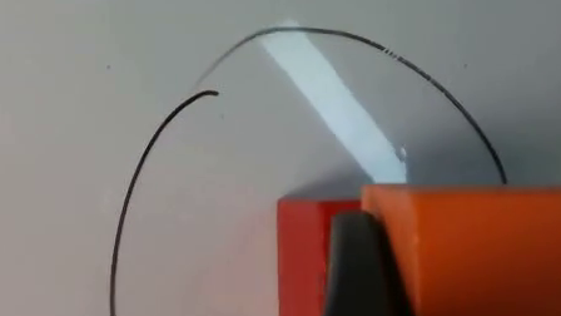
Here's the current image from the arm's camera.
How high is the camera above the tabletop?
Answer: It's 236 millimeters up.
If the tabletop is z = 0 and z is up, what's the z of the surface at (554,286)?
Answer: Its height is 151 millimeters.
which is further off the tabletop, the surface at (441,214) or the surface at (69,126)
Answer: The surface at (441,214) is higher.
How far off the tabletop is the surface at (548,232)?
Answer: It's 152 millimeters up.
